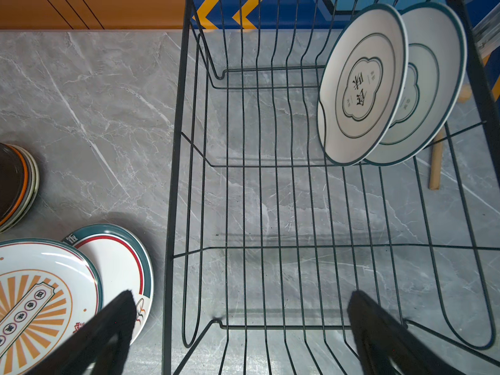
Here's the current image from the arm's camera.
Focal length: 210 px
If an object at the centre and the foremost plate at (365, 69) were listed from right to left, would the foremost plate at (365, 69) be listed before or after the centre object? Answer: before
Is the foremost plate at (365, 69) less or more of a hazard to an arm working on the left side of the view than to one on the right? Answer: less
